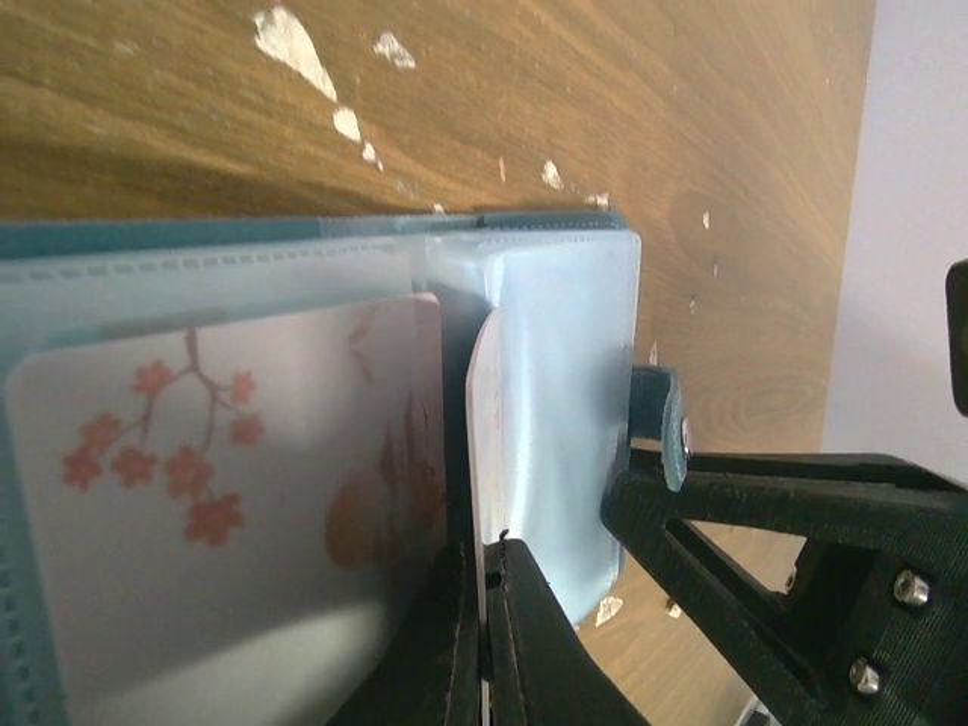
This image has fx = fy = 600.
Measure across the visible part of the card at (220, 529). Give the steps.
Physical span ≈ 5.7 cm
Endpoints: (36, 557), (443, 497)
Span in the image = sqrt((443 - 36)^2 + (557 - 497)^2) = 411 px
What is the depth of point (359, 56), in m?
0.089
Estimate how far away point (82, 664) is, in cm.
6.3
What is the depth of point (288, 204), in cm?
8.2
